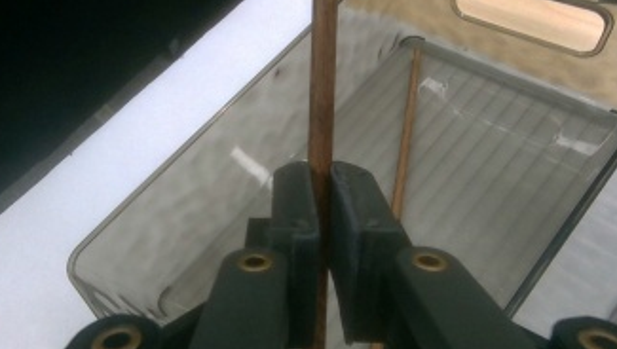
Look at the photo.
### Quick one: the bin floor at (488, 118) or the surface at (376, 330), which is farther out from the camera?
The bin floor at (488, 118)

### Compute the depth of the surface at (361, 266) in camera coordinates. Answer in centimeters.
7.5 cm

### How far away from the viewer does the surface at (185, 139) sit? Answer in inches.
12.2 in

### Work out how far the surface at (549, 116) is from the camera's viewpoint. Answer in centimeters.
24.8 cm

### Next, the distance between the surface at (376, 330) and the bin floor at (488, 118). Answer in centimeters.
21.2 cm

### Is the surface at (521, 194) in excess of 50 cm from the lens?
No

